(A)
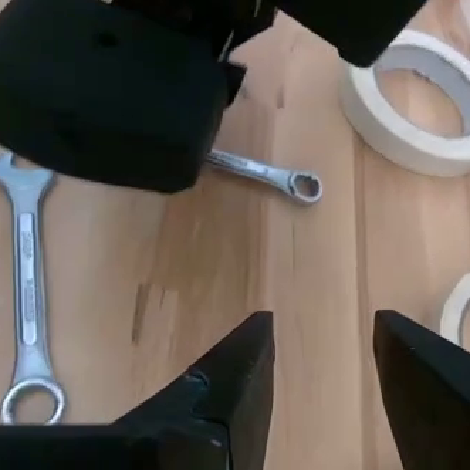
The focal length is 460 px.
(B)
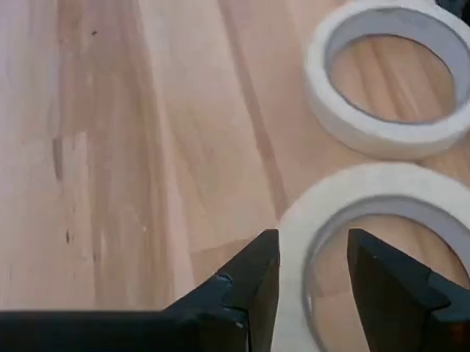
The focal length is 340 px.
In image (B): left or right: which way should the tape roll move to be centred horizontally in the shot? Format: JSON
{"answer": "left"}
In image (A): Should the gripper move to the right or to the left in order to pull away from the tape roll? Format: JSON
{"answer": "left"}
